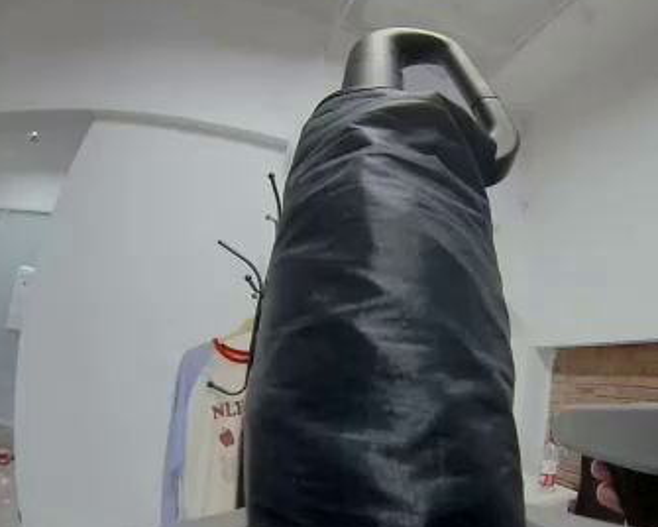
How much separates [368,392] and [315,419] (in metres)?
0.013

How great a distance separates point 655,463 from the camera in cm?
5.5

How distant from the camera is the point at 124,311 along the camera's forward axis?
1222mm

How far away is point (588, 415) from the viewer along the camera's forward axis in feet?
0.323

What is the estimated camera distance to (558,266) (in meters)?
1.450

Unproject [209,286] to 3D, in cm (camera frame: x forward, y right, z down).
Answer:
(132.6, -53.3, 8.4)

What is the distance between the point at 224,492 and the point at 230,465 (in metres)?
0.102

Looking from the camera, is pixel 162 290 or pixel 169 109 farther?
pixel 169 109

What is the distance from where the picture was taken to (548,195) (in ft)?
5.574

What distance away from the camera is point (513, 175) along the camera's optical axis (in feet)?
6.382

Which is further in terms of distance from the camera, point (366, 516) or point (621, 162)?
point (621, 162)

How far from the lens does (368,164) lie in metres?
0.076

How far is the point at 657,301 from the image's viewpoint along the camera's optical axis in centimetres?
85.8

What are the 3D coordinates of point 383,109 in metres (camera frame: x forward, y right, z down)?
(0.086, 0.014, -0.046)

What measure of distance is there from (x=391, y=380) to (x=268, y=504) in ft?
0.137

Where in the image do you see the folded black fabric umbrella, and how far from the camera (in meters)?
(382, 439), 0.051 meters

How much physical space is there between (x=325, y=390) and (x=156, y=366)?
138.6 cm

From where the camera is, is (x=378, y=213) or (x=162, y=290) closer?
(x=378, y=213)
